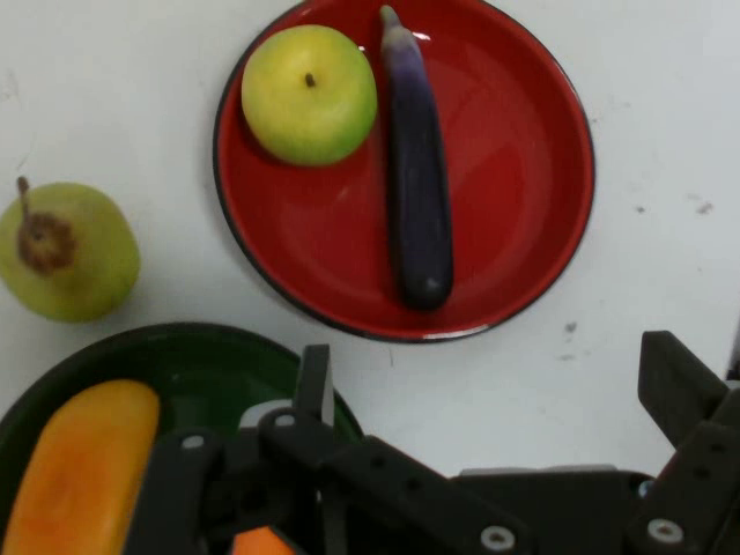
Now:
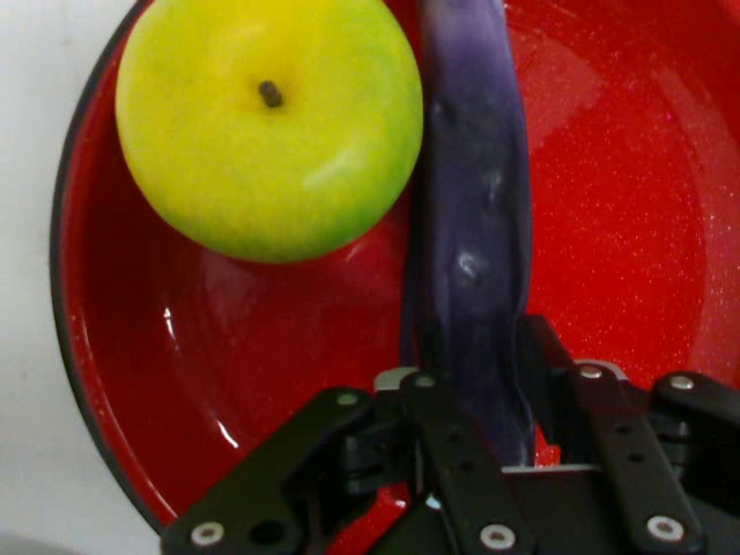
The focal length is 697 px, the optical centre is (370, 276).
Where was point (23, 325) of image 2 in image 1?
[203, 219]
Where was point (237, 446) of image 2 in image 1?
[312, 268]
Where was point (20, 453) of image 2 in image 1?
[207, 279]
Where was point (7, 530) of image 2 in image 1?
[203, 315]
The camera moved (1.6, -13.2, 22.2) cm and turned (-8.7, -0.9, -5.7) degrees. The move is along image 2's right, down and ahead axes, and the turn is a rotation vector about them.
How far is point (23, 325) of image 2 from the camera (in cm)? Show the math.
Same point in image 1: (203, 219)
Lens distortion: small
Corrected for the turn = (203, 219) rotated by (8.7, 0.9, 5.7) degrees = (222, 94)
Disparity in y = 94 - 325 = -231 px
Pixels from centre = 94 - 276 = -182 px
Depth = (focal length * move down - pixels from centre * move ahead) / disparity = (697 * (-13.2) - (-182) * 22.2) / (-231) = (-9200.4 - (-4040.4)) / (-231) = -5160 / (-231) = 22.3 cm
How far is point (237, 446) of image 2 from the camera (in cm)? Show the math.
Same point in image 1: (312, 268)
Lens distortion: small
Corrected for the turn = (312, 268) rotated by (8.7, 0.9, 5.7) degrees = (329, 156)
Disparity in y = 156 - 446 = -290 px
Pixels from centre = 156 - 276 = -120 px
Depth = (focal length * move down - pixels from centre * move ahead) / disparity = (697 * (-13.2) - (-120) * 22.2) / (-290) = (-9200.4 - (-2664)) / (-290) = -6536.4 / (-290) = 22.5 cm
